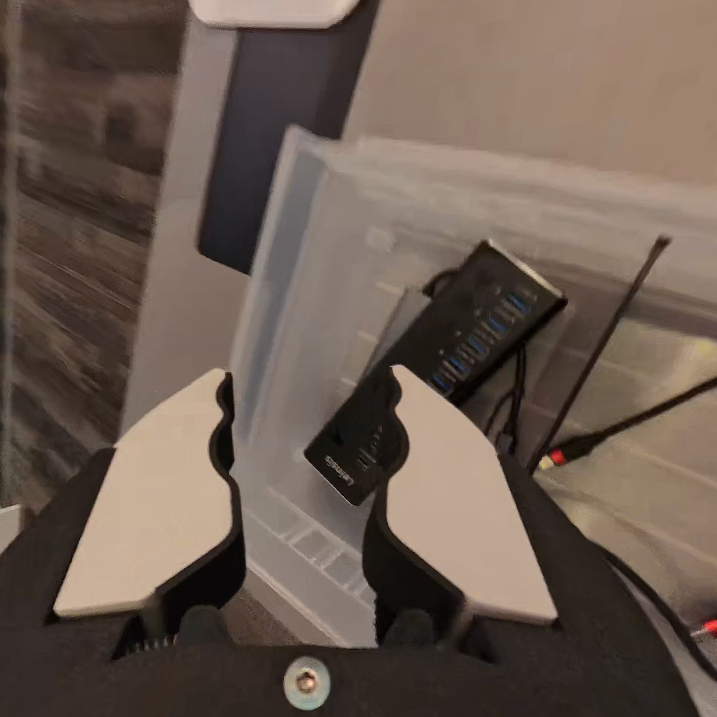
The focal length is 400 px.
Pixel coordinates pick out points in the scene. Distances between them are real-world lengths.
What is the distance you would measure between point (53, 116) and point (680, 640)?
2431 mm

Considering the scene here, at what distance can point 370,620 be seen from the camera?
0.19 meters

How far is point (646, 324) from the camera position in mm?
215

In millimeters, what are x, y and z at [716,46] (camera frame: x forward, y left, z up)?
(205, -147, 128)

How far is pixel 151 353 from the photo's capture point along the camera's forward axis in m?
0.39

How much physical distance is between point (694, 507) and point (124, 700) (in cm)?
25.2

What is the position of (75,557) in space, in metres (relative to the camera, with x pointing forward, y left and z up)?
(0.059, 0.047, -0.033)

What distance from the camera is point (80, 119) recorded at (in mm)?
1627

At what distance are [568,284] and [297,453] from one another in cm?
19.5

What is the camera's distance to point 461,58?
0.25 meters

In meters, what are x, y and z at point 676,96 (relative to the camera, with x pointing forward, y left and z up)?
(0.210, -0.137, 0.113)

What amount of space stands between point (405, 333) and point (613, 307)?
101 millimetres

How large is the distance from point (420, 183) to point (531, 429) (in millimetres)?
144

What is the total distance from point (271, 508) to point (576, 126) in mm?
264

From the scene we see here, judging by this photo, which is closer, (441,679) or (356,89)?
(441,679)

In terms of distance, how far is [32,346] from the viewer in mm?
2006

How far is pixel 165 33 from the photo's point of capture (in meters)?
1.36

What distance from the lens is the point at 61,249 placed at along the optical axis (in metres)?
1.78

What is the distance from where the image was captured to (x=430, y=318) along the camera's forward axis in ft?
0.75
